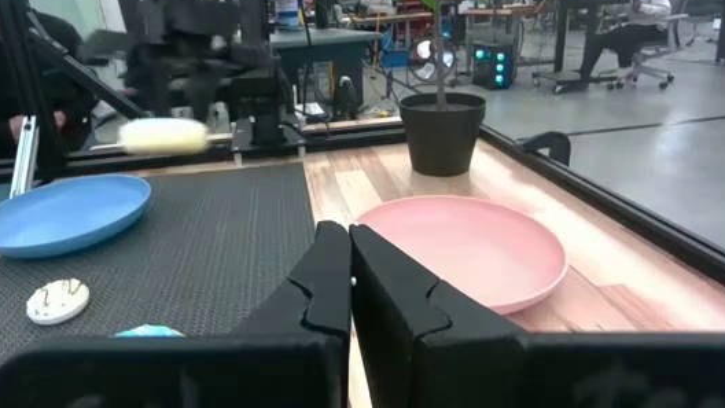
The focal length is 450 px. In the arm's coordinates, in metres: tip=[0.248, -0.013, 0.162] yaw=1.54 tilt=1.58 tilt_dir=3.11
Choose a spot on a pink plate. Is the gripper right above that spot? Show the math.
Pink plate: pixel (490, 250)
Where the gripper would land: below the picture
Error right in the picture ≈ 0.165 m
Error up in the picture ≈ 0.278 m
Picture right, in the arm's axes = (cos(yaw), sin(yaw)) = (cos(1.54), sin(1.54)) = (0.031, 1.000)
Picture up, in the arm's axes = (-sin(yaw), cos(yaw)) = (-1.000, 0.031)
Move = error right · picture right + error up · picture up = 0.165 · (0.031, 1.000) + 0.278 · (-1.000, 0.031) = (-0.273, 0.174) m
New position = tip + move = (0.248, -0.013) + (-0.273, 0.174) = (-0.025, 0.161) m
Length of the move = √((-0.273)² + 0.174²) = 0.324 m
Lined up (within 0.02 m)? 0.324 ≥ 0.02, so no
